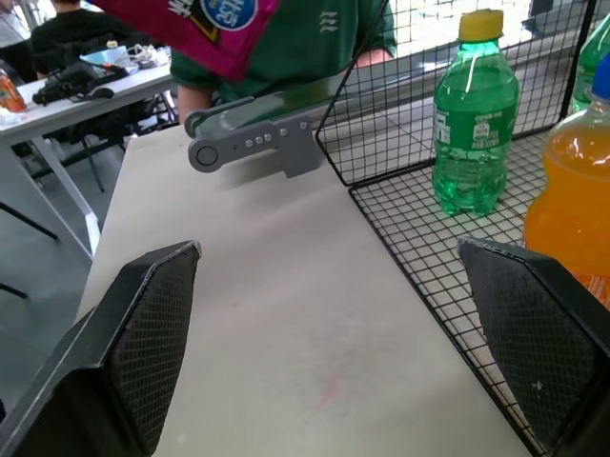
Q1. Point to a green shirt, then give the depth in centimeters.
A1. (315, 38), 70 centimeters

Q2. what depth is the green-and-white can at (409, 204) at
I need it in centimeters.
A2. not in frame

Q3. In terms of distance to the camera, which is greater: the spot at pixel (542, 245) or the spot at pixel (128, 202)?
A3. spot at pixel (128, 202)

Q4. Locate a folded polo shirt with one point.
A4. not in the image

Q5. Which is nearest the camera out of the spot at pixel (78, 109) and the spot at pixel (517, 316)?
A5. spot at pixel (517, 316)

